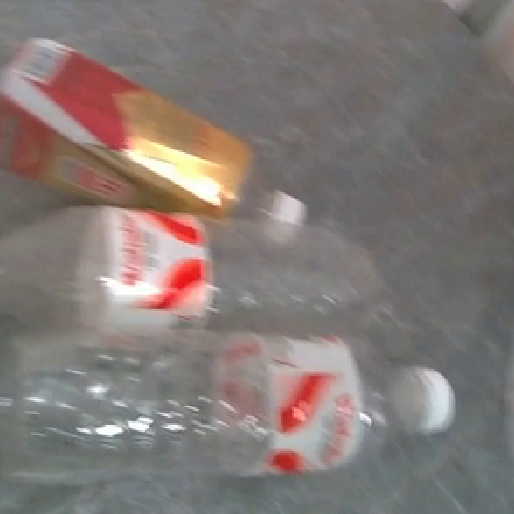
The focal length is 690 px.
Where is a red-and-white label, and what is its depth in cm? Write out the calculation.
Pixel: (299, 383)
Edge pixels: (290, 340), (290, 472)
Size in pixels = 472 - 340 = 132 px
Real size ≈ 5.8 cm
Distance = focal length × real size / size in pixels = 690 × 5.8 / 132 = 30.3 cm
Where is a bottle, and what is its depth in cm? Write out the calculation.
Pixel: (165, 404)
Edge pixels: (223, 332), (225, 472)
Size in pixels = √((225 - 223)² + (472 - 332)²) = 140 px
Real size ≈ 5.9 cm
Distance = focal length × real size / size in pixels = 690 × 5.9 / 140 = 29.1 cm
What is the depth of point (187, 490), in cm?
32.0
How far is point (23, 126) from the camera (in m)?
0.359
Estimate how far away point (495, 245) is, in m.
0.548
